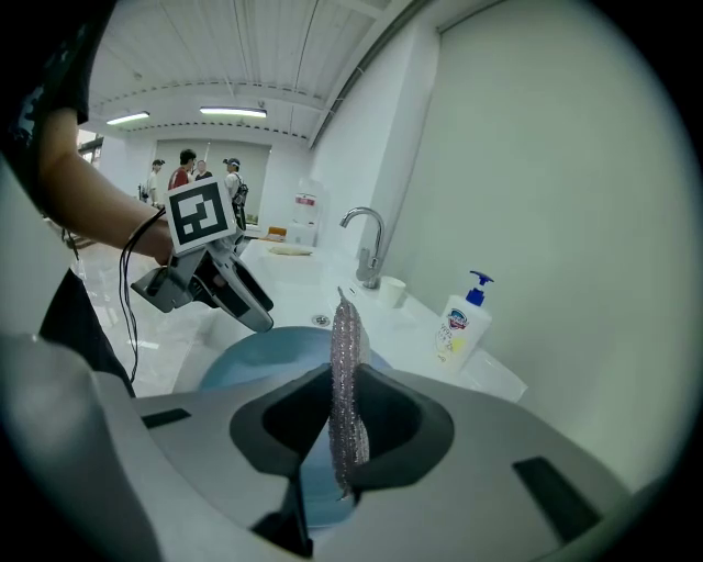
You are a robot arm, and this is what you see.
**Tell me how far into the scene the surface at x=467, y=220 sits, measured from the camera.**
45.6 centimeters

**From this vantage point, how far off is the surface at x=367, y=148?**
80.9 centimeters

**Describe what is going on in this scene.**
A gripper is holding a long, greyish, textured object over a basin at a white sink counter with a faucet and a pump bottle. Someone stands to the left with a second gripper that has a square black-and-white marker on it. Several other people are standing in the background of the bright room.

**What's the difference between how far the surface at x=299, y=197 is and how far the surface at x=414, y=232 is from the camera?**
82.8 centimeters

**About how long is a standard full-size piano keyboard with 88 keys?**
A standard 88-key piano keyboard is roughly 1.2 metres, or about 4 feet, long.

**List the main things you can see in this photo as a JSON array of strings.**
["gripper jaws", "long greyish textured object", "basin", "sink counter", "faucet", "pump bottle", "white cup", "second hand-held gripper", "square black-and-white marker", "person's arm", "people in the background", "ceiling lights"]

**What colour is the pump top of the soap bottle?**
The pump top is blue.

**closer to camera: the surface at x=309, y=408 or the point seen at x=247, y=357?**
the surface at x=309, y=408

